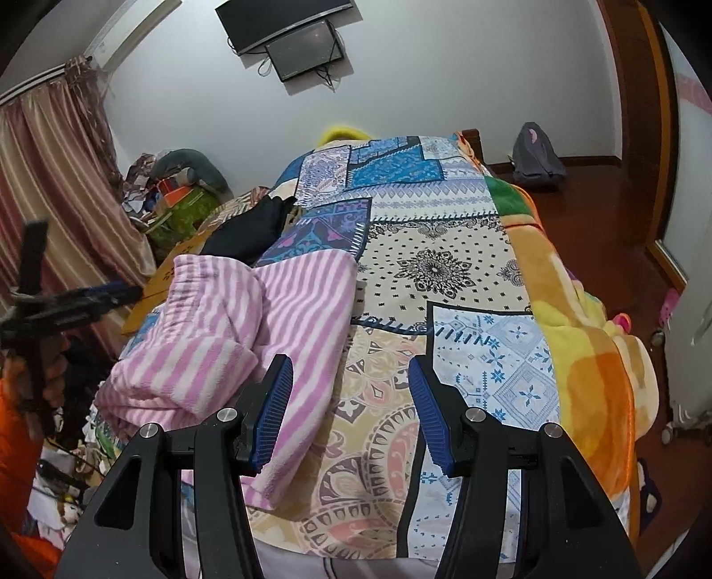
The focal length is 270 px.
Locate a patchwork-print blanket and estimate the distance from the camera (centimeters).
(450, 276), 34 centimeters
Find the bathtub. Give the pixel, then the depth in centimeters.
not in view
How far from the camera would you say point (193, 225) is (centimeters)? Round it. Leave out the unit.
159
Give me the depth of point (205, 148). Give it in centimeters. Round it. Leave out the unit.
157
